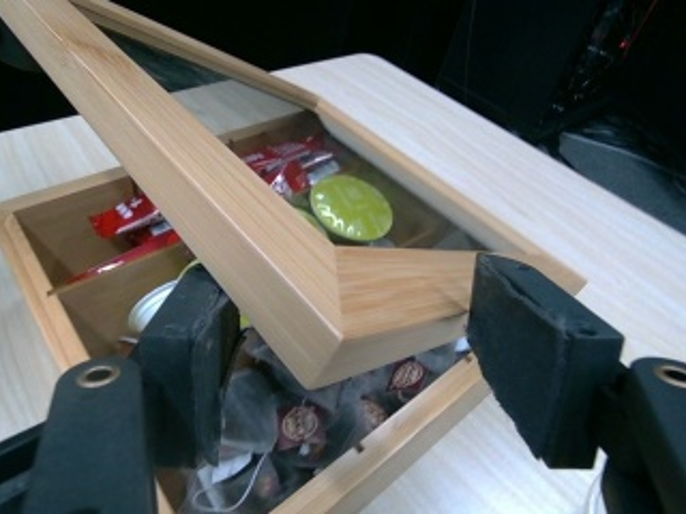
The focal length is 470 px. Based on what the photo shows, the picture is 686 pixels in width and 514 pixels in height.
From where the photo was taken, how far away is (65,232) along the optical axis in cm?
26.7

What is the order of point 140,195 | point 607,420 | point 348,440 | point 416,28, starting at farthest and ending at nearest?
1. point 416,28
2. point 140,195
3. point 348,440
4. point 607,420

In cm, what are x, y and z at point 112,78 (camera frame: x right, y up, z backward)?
(-6.5, 5.0, -12.7)

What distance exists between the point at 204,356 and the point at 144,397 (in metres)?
0.012

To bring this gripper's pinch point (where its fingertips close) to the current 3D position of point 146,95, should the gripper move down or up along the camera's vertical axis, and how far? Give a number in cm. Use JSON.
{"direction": "up", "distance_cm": 5.2}

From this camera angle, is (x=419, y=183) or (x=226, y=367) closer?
(x=226, y=367)

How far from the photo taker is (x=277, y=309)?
7.7 cm

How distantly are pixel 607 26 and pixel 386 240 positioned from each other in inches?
72.10

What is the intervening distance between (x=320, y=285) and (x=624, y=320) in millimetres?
359

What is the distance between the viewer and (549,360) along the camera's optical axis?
74 mm

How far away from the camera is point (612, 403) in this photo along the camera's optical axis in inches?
2.75

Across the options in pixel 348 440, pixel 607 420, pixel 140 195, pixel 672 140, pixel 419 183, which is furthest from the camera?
pixel 672 140

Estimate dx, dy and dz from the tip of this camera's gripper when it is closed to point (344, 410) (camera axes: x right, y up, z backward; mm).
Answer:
(-2, -62, -95)

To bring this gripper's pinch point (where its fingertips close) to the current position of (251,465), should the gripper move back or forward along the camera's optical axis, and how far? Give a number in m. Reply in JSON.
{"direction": "forward", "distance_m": 0.074}

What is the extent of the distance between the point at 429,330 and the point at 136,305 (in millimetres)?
187

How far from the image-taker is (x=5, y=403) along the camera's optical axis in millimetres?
241

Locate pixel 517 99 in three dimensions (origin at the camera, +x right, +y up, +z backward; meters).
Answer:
(0.629, 0.571, -1.722)

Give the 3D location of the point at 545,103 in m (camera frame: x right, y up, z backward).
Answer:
(0.706, 0.537, -1.670)

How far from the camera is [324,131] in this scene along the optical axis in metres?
0.342

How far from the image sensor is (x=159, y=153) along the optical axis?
94 mm

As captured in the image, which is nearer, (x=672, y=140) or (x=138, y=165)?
(x=138, y=165)

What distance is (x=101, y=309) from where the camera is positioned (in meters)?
0.232

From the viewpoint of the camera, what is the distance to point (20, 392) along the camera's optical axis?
0.809 feet

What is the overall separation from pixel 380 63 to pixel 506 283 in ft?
1.982

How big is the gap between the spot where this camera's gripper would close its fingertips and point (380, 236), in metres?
0.169

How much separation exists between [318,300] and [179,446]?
3.1 cm

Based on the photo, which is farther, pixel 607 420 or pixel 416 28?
pixel 416 28
